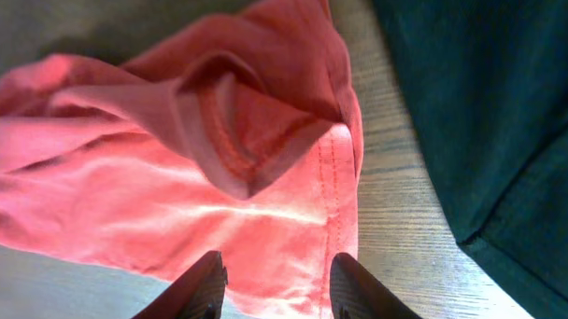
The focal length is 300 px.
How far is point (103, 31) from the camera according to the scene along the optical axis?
0.17 metres

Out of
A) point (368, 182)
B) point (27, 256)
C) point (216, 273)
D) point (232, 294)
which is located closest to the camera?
point (216, 273)

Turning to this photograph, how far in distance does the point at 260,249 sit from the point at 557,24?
15.5cm

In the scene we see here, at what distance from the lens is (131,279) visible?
257 millimetres

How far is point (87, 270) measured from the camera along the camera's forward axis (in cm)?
28.2

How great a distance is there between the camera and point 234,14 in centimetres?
13.6

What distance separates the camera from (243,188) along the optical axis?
123 mm

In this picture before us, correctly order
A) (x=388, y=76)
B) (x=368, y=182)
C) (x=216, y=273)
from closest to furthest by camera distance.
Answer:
(x=216, y=273), (x=388, y=76), (x=368, y=182)

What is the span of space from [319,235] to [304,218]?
0.040ft

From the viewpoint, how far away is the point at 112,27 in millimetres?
164

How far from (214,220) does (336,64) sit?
4.49 inches

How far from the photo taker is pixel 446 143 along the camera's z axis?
11.6cm

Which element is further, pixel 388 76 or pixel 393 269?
pixel 393 269

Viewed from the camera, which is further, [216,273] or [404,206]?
[404,206]

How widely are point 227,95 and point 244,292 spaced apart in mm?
122

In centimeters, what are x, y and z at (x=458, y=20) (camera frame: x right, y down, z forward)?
(5.7, -4.5, 9.9)

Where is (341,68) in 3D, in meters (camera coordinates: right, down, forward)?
(0.024, -0.038, 0.126)

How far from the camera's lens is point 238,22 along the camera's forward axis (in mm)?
133

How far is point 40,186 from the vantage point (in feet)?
0.70

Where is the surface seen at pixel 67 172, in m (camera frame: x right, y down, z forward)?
(-0.143, 0.008, 0.195)

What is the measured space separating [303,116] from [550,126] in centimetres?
8.7

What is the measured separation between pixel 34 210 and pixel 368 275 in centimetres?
26.8

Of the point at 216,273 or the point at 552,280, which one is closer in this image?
the point at 216,273
